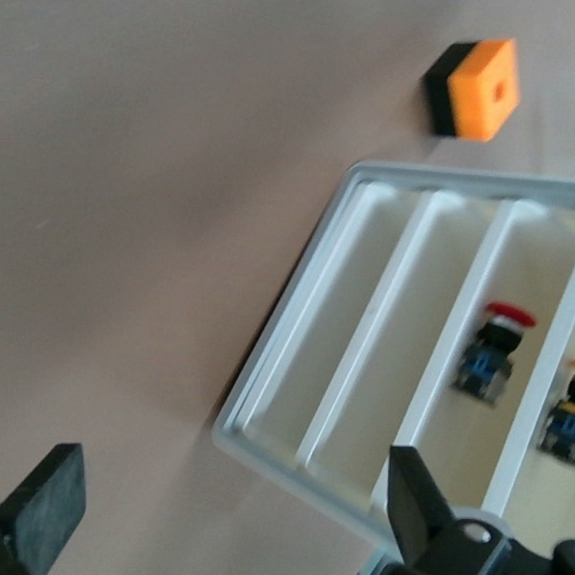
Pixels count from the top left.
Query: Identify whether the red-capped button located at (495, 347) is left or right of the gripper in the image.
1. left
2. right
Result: 2
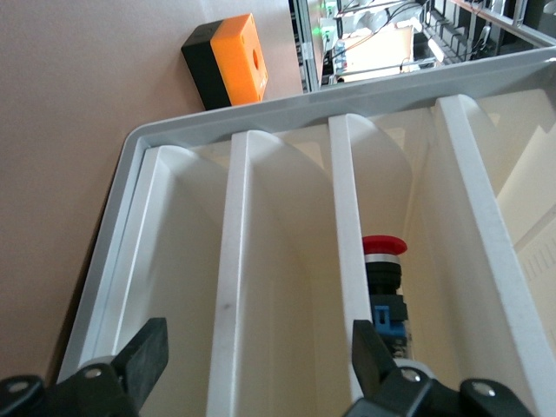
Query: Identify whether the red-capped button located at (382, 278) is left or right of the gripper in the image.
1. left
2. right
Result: 2
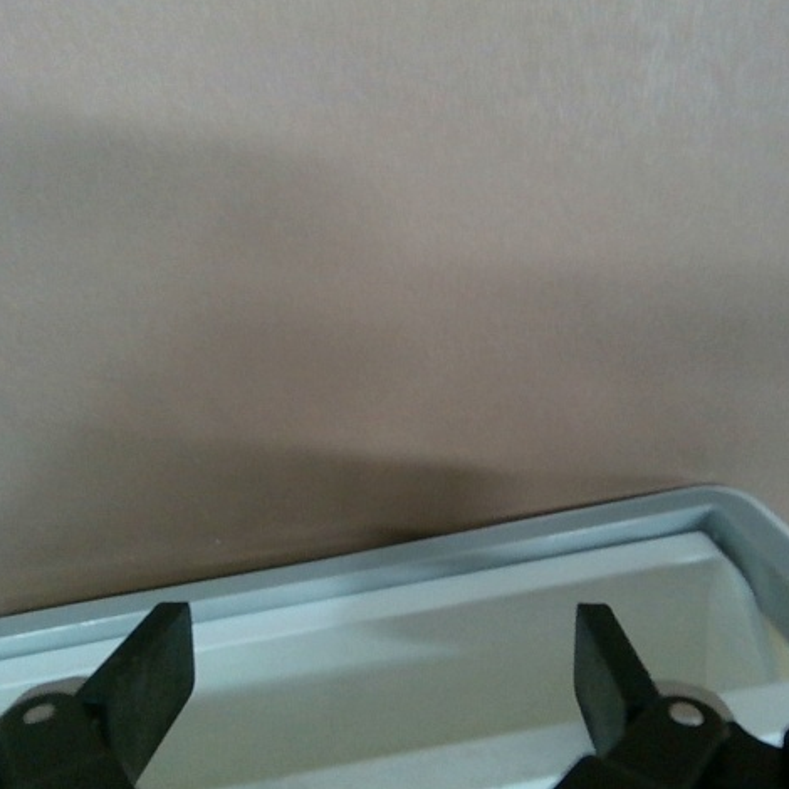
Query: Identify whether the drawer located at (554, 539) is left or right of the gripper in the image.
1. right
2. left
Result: 1
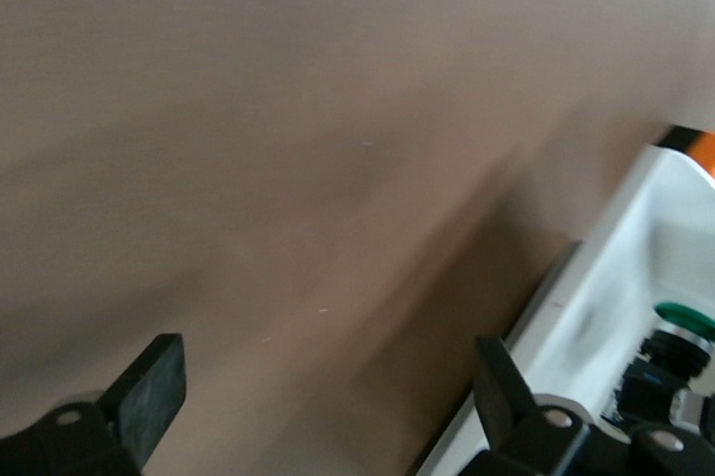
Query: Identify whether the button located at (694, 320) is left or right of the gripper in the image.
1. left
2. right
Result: 2
